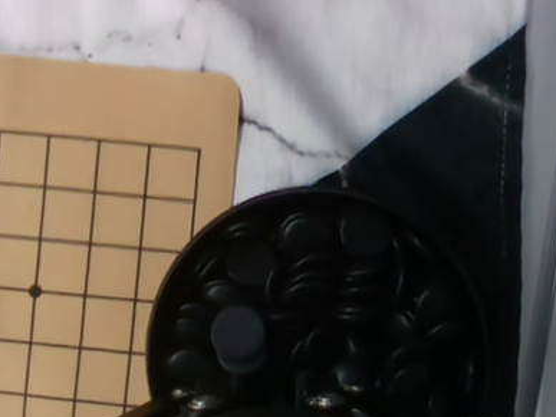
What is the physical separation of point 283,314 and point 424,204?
0.268 ft

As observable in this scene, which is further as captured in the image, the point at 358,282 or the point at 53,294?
the point at 53,294

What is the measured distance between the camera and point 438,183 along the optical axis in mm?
286

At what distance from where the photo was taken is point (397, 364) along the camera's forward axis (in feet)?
0.821

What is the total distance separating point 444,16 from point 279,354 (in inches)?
6.40

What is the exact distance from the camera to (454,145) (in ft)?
0.938

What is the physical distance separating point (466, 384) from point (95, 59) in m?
0.209

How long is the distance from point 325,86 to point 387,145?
1.49 inches

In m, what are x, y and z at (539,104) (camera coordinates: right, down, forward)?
(0.116, -0.046, 0.288)

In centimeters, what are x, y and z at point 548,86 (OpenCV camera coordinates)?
(12.0, -5.4, 28.9)

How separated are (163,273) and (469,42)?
171 mm

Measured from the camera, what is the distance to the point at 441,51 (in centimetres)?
28.6

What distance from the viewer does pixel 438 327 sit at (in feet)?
0.815

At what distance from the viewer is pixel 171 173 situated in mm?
292

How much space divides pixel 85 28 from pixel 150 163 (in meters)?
0.067

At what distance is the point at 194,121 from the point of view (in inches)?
11.46

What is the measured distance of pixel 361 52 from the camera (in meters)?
0.288

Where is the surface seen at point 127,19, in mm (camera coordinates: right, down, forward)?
(-68, -85, 292)

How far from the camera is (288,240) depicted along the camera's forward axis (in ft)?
0.831

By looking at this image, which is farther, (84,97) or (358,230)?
(84,97)

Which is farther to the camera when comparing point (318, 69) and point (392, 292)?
point (318, 69)
